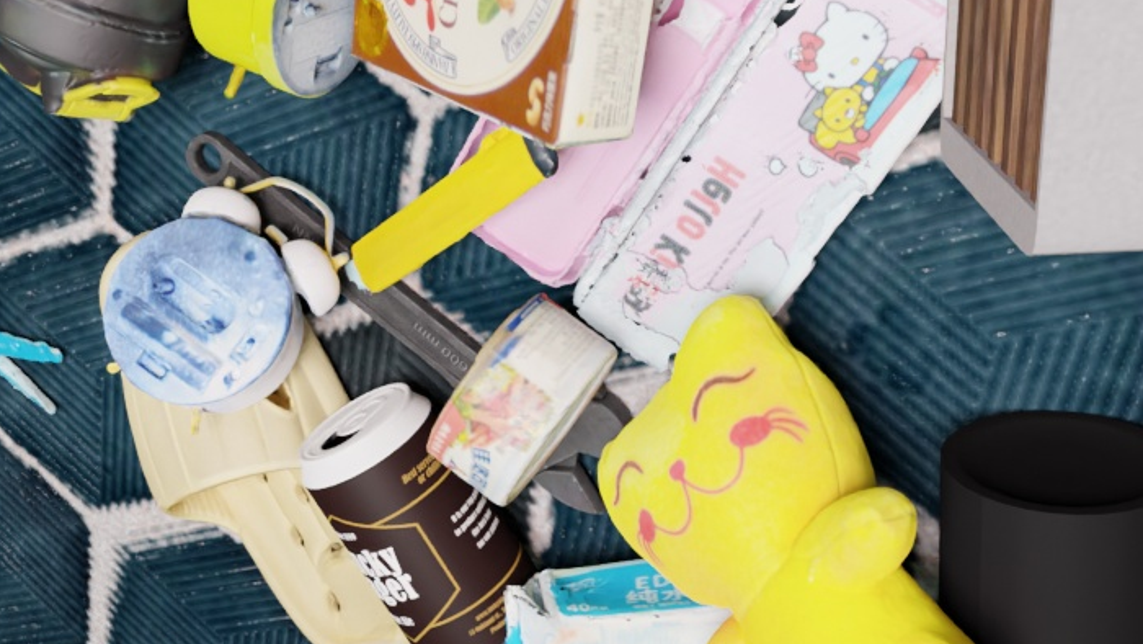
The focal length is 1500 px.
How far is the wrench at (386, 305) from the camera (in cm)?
71.8
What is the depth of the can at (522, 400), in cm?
64.4
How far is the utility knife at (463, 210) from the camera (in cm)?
65.2
